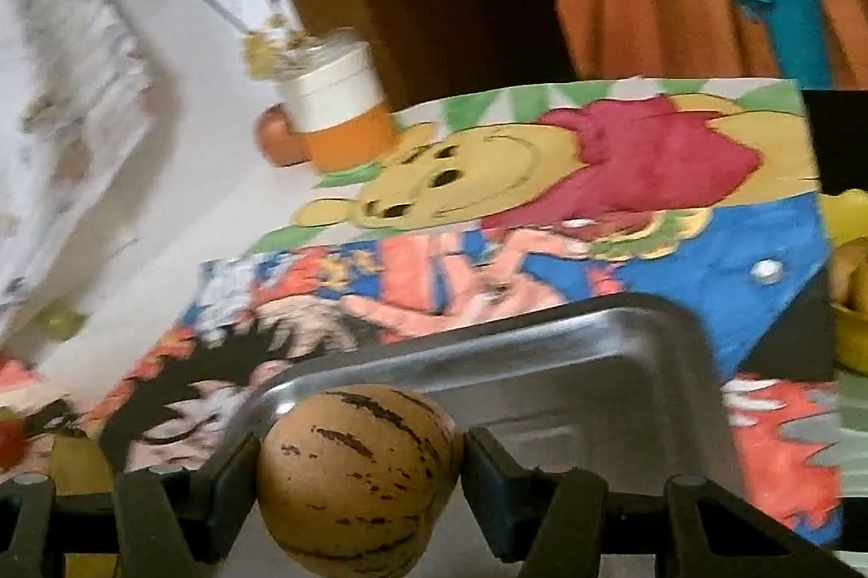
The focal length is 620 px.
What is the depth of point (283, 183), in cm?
54.5
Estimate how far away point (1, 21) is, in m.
0.37
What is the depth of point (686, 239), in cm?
22.2
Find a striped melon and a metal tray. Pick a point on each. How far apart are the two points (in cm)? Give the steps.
Striped melon: at (358, 485), depth: about 11.3 cm
Metal tray: at (666, 352), depth: about 19.6 cm
Gap in the image plane: about 10.8 cm
Depth gap = 19.6 - 11.3 = 8.3 cm
Distance = sqrt(gap in the image plane^2 + depth gap^2) = sqrt(10.8^2 + 8.3^2) = 13.6 cm
